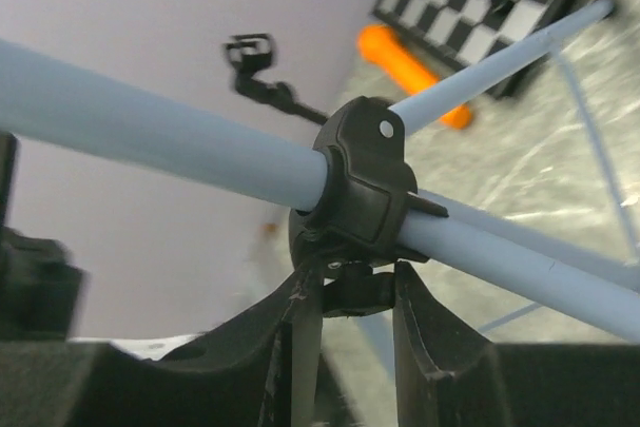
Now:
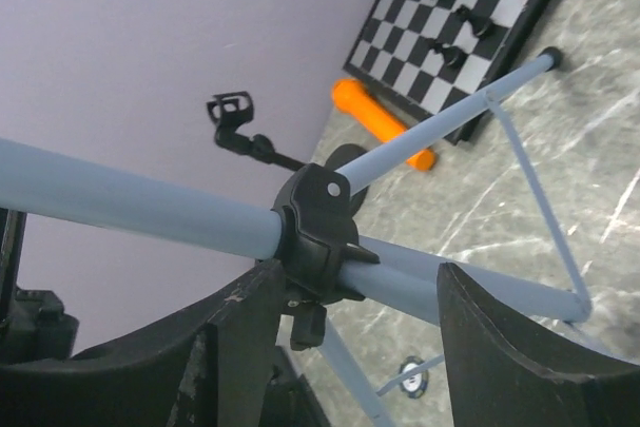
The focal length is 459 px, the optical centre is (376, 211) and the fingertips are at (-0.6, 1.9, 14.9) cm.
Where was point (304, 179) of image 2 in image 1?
[352, 115]
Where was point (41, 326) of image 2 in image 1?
[47, 280]
